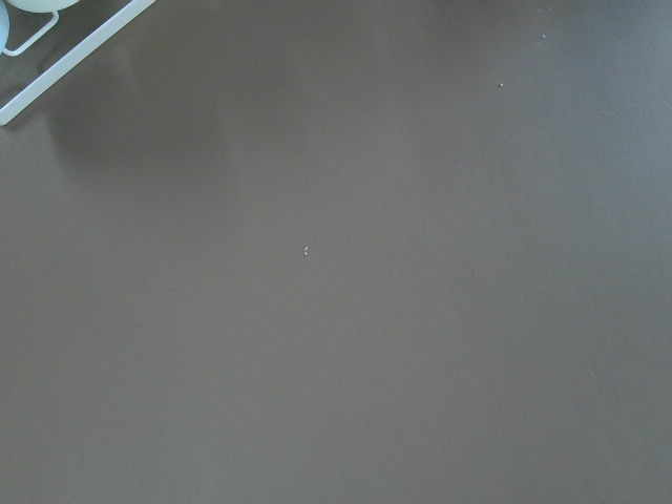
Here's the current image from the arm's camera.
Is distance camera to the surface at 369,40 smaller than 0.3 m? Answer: no
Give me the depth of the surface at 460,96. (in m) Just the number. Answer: 0.357
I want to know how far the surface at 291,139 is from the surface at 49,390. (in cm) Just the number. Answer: 24.7
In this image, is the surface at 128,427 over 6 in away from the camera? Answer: yes
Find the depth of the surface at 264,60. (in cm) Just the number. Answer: 35.5
